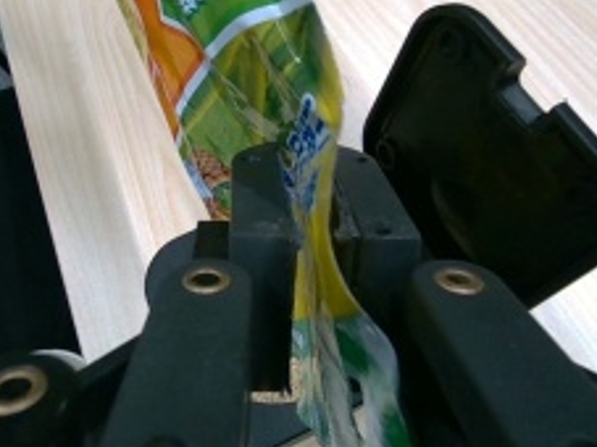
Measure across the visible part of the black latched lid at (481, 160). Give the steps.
Real size ≈ 7.2 cm
Edge pixels: (395, 66), (584, 271)
Size in pixels = √((584 - 395)² + (271 - 66)²) = 279 px
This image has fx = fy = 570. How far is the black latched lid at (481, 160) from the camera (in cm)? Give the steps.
Depth = focal length × real size / size in pixels = 570 × 7.2 / 279 = 14.7 cm
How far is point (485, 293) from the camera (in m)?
0.07
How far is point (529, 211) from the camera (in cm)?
13.4
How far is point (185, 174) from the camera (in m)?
0.30
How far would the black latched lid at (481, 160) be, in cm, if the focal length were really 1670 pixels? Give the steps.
Depth = focal length × real size / size in pixels = 1670 × 7.2 / 279 = 43.1 cm
